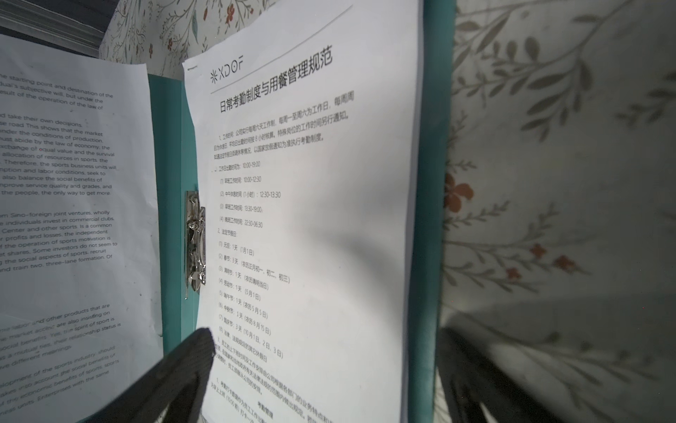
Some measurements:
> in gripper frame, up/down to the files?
Up by 3.4 cm
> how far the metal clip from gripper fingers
Roughly 17.5 cm
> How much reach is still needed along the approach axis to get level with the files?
Roughly 5.1 cm
